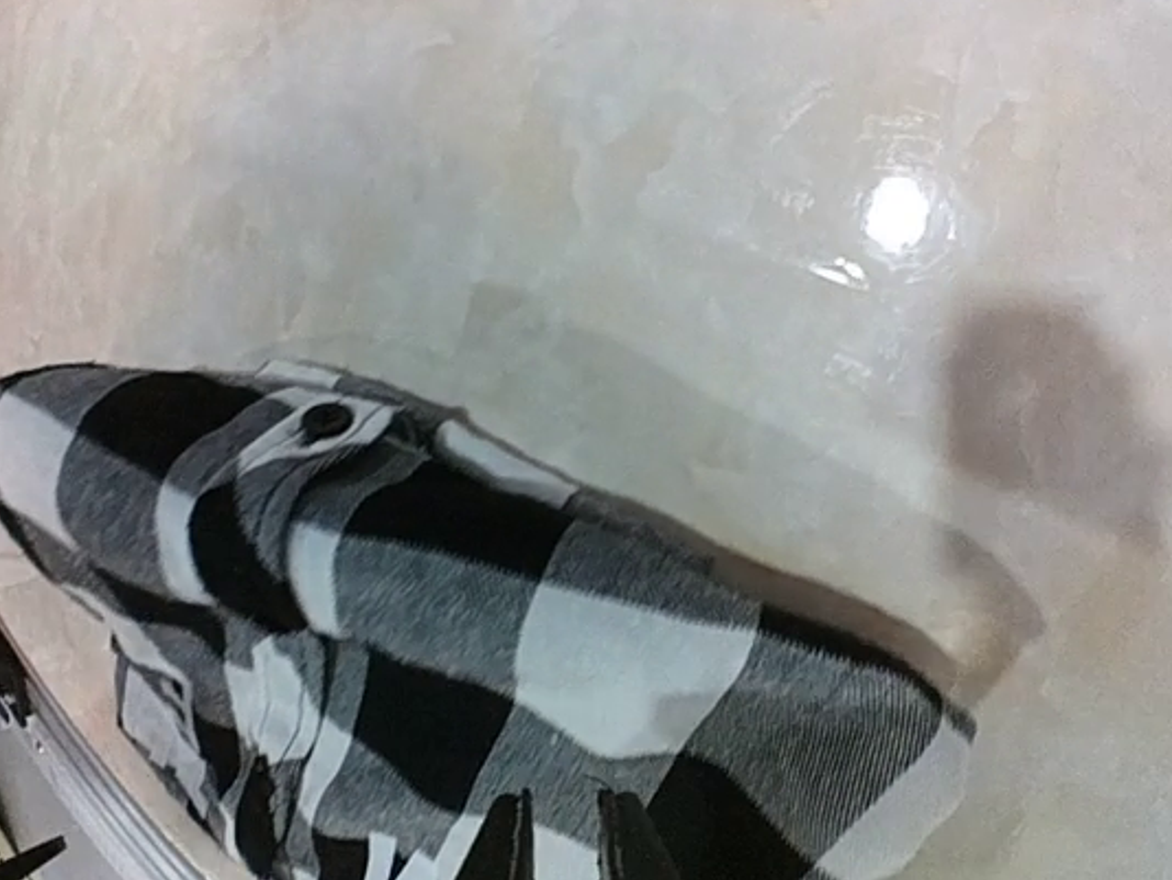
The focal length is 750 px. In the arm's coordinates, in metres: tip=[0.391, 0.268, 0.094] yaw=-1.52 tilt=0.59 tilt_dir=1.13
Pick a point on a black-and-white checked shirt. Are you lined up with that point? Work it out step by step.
Black-and-white checked shirt: at (380, 622)
Going straight down, the gripper lands at: (689, 686)
Error right in the image ≈ -0.057 m
Error up in the image ≈ 0.009 m
Image right, in the arm's axes = (cos(yaw), sin(yaw)) = (cos(-1.52), sin(-1.52)) = (0.051, -0.999)
Image up, in the arm's axes = (-sin(yaw), cos(yaw)) = (0.999, 0.051)
Move = error right × image right + error up × image up = -0.057 × (0.051, -0.999) + 0.009 × (0.999, 0.051) = (0.006, 0.057) m
Target = tip + move = (0.391, 0.268) + (0.006, 0.057) = (0.397, 0.325) m
Length of the move = √(0.006² + 0.057²) = 0.057 m
Lined up (within 0.02 m)? 0.057 ≥ 0.02, so no
